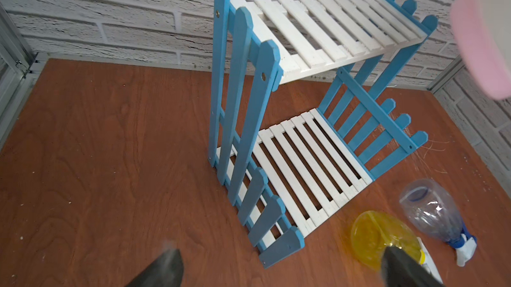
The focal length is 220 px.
How far is the translucent yellow bottle laterally from where the fingertips are?
Answer:
152 mm right
Would the gripper still be short of the translucent yellow bottle after advancing 300 mm in the direction it points?
Answer:
no
